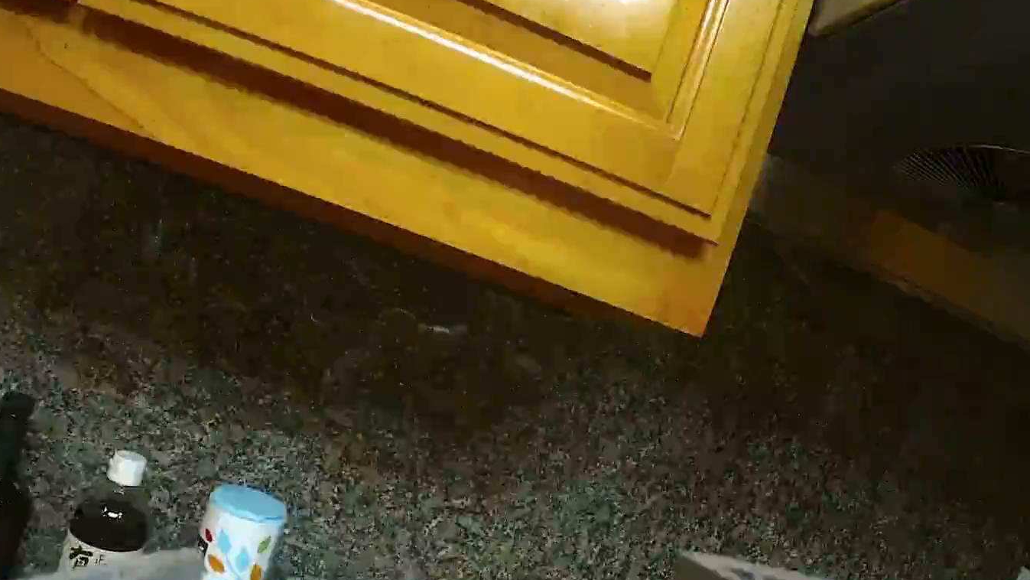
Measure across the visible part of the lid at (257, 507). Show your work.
True size: about 6.5 cm
Opposite edges: (213, 490), (284, 518)
Size in the image = sqrt((284 - 213)^2 + (518 - 490)^2) = 76 px
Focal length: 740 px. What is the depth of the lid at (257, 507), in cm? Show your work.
Distance = focal length * true size / size in the image = 740 * 6.5 / 76 = 63.3 cm
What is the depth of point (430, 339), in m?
0.749
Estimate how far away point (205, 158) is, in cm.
43.6
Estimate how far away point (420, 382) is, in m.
0.754
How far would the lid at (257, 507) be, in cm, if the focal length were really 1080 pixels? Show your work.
Distance = focal length * true size / size in the image = 1080 * 6.5 / 76 = 92.4 cm
